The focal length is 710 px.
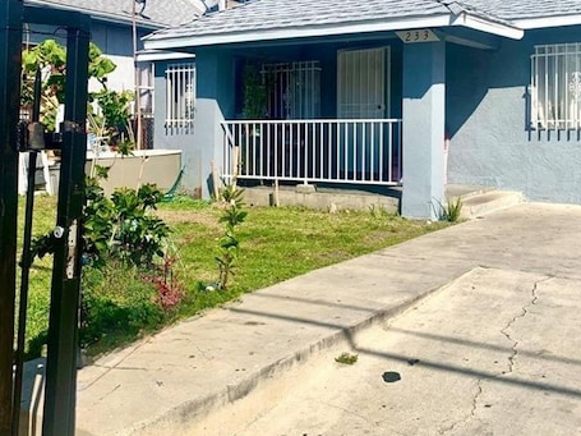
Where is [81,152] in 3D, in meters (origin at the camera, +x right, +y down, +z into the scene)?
(-0.64, -0.20, 2.16)

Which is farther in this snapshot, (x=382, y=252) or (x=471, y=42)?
(x=471, y=42)

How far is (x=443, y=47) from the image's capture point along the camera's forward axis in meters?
9.86

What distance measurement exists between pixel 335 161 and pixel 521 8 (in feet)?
12.4

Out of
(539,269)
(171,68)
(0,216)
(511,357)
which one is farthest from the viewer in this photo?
(171,68)

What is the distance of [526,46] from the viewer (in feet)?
36.7

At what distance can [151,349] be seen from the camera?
13.4ft

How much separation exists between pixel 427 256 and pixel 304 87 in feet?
21.0

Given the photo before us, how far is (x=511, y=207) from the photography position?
11.0 meters

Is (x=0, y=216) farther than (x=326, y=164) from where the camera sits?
No

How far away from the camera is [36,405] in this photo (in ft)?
10.5

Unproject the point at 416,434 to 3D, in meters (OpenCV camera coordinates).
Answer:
(0.61, 1.04, 3.48)

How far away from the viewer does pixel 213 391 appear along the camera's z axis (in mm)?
3404

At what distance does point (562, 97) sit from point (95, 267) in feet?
28.1

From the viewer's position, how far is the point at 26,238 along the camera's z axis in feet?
7.47

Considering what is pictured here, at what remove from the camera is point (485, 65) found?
38.0 feet

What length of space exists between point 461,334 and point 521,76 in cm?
754

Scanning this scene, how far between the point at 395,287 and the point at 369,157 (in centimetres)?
632

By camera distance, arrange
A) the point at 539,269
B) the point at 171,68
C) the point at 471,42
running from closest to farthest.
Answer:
the point at 539,269 → the point at 471,42 → the point at 171,68

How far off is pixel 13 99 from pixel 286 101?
11.1 m

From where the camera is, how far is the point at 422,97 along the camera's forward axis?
9.88m

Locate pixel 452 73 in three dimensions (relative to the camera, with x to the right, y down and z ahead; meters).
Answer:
(2.74, -2.44, 11.99)

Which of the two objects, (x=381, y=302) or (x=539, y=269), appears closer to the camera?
(x=381, y=302)
